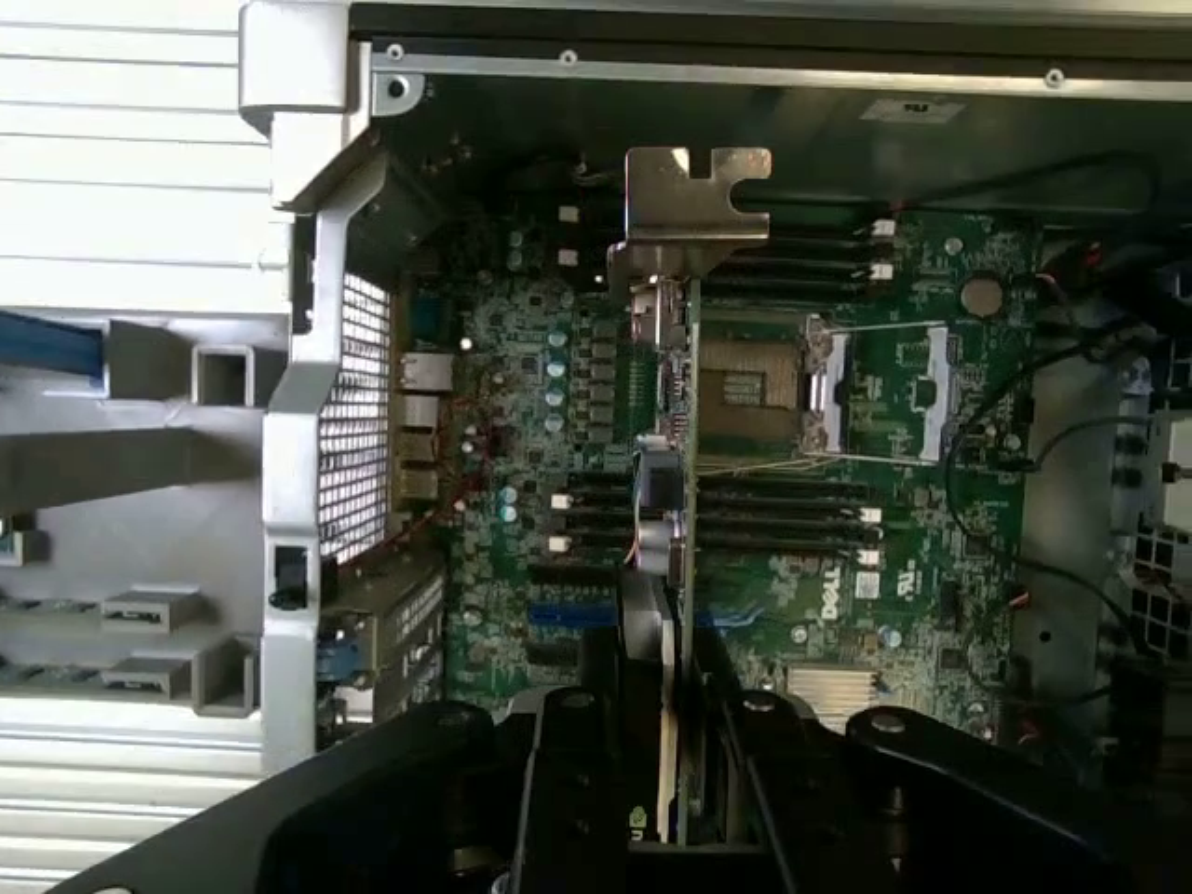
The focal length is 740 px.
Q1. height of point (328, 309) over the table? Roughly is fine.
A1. 15cm

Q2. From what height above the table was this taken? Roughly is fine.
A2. 38cm

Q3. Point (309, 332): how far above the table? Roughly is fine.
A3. 15cm

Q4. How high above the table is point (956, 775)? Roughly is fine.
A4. 29cm

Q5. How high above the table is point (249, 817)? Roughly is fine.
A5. 30cm

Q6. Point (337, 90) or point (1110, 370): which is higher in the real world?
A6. Point (337, 90)

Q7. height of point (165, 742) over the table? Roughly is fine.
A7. 0cm

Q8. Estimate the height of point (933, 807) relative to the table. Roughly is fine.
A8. 28cm

